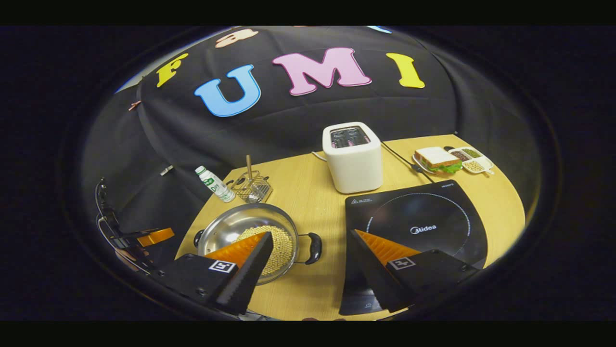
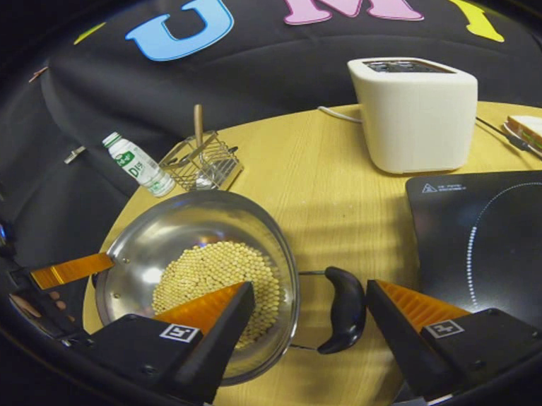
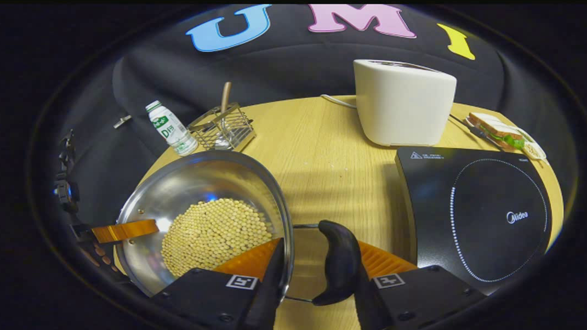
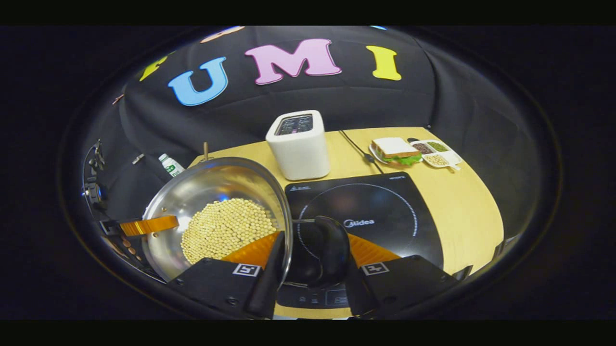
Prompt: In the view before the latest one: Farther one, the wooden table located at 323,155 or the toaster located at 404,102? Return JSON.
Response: {"result": "wooden table"}

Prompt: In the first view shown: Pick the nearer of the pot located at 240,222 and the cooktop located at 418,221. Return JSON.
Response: {"result": "cooktop"}

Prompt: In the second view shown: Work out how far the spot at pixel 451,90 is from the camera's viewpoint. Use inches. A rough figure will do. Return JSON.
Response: {"result_in": 4}

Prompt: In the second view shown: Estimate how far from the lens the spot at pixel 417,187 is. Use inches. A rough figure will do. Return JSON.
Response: {"result_in": 7}

